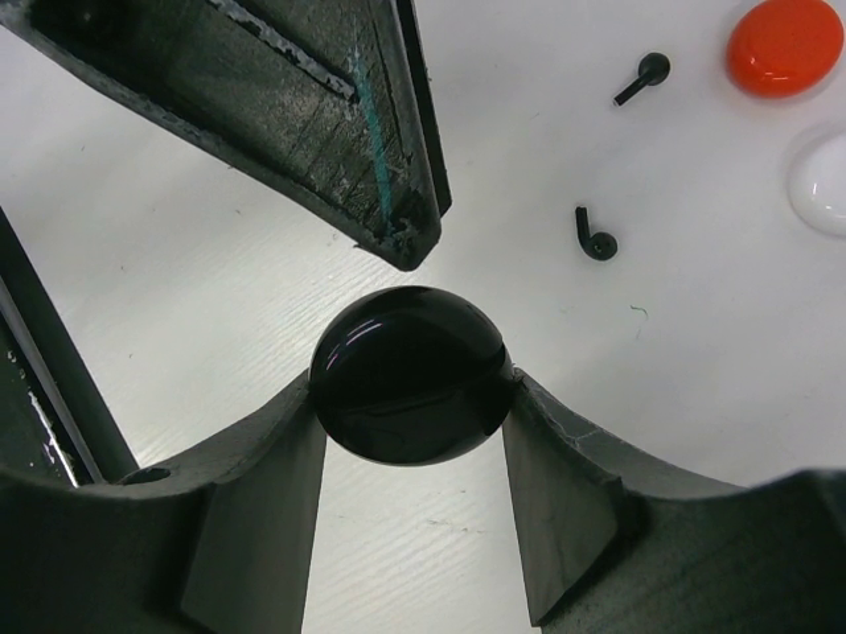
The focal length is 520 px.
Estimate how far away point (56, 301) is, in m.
0.35
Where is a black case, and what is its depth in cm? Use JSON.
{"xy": [410, 377], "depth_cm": 11.3}
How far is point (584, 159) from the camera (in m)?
0.28
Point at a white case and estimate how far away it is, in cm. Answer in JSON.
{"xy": [822, 185], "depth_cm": 24.6}
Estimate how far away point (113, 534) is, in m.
0.05
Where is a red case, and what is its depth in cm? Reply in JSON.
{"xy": [784, 46], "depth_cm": 25.1}
